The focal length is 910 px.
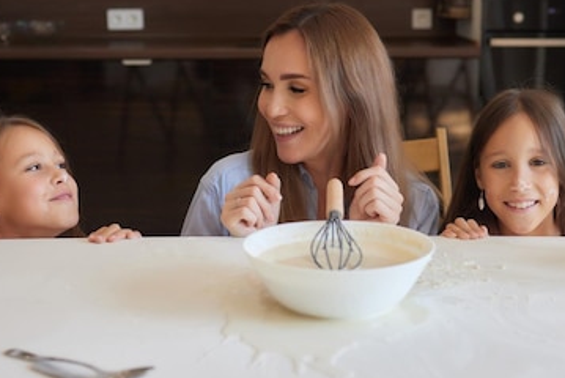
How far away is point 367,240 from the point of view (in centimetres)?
114

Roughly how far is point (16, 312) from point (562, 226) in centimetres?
105

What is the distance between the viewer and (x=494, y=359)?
880 millimetres

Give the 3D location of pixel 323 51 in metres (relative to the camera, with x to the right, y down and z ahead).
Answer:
(0.07, -0.24, 1.60)

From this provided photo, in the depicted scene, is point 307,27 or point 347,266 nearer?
point 347,266

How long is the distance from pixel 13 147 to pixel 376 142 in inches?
26.4

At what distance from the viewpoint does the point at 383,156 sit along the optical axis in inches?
55.1

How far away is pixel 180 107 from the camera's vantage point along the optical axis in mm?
3530

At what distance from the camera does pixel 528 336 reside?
940mm

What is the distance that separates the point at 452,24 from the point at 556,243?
2869 millimetres

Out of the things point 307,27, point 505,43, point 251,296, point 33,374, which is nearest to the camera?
point 33,374

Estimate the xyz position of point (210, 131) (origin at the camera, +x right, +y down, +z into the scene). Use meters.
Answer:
(-0.28, -0.22, 3.56)

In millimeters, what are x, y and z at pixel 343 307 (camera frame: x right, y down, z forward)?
(65, 125, 958)

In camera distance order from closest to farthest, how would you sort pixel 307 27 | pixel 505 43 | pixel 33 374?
pixel 33 374
pixel 307 27
pixel 505 43

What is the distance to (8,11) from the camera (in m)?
4.01

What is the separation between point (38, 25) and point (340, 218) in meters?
3.13

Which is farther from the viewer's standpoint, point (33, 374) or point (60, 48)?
point (60, 48)

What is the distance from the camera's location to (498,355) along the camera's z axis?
0.89 metres

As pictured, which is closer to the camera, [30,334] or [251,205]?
[30,334]

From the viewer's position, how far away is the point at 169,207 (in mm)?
3648

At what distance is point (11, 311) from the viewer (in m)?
1.06

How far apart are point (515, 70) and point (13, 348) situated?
2.85 m

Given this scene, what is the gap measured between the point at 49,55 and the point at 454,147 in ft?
5.22
